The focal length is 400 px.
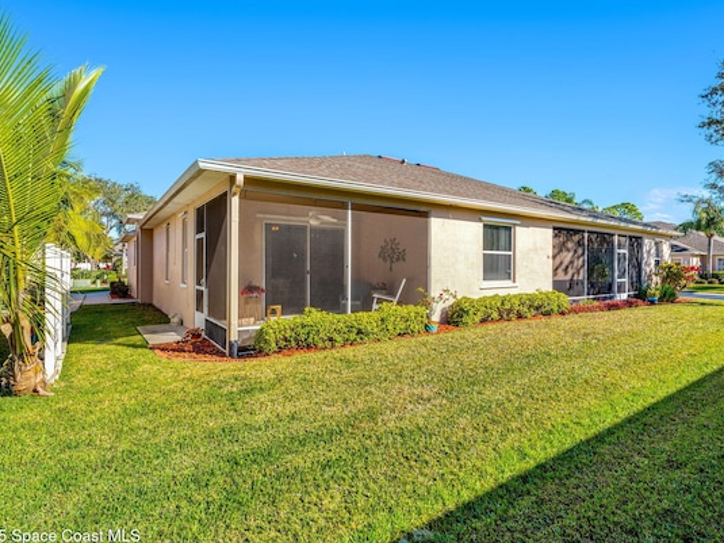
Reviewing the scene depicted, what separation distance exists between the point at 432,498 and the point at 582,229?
13.0m

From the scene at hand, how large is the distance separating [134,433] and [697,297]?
879 inches

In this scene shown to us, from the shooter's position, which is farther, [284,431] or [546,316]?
[546,316]

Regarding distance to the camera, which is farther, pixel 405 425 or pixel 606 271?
pixel 606 271

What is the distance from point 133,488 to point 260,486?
33.8 inches

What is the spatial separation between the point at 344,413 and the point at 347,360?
2124 millimetres

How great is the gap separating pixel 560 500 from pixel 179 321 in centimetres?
963

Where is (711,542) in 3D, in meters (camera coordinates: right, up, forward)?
(1.93, -1.50, 2.07)

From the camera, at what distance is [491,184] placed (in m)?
15.3

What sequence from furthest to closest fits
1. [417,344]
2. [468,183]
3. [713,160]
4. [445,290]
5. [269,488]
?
[713,160]
[468,183]
[445,290]
[417,344]
[269,488]

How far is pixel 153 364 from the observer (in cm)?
617

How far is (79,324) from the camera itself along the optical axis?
34.0 ft

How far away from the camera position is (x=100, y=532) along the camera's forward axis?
2.39m

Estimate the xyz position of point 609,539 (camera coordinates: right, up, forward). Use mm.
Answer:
(1383, -1491, 2130)

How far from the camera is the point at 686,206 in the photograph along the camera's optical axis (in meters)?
29.8

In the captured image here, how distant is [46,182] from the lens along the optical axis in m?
4.76

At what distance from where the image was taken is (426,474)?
288cm

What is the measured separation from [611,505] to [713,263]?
51.4 metres

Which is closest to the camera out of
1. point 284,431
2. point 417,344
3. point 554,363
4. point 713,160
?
point 284,431

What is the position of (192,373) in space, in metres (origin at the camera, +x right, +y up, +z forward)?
(-2.32, -1.41, 5.74)

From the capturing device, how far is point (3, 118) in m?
4.26

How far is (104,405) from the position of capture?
447cm

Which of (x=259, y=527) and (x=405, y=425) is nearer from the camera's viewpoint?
(x=259, y=527)
